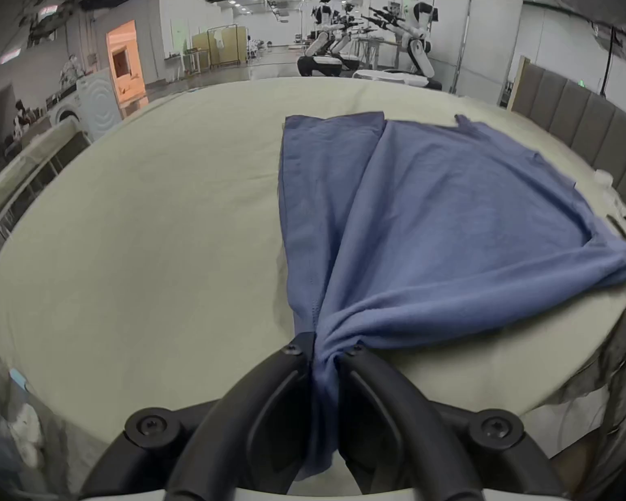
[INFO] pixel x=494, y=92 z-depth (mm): 1668
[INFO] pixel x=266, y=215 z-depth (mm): 217
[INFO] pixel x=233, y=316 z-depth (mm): 153
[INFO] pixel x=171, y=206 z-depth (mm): 234
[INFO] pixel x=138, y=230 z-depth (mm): 211
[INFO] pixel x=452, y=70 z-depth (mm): 2237
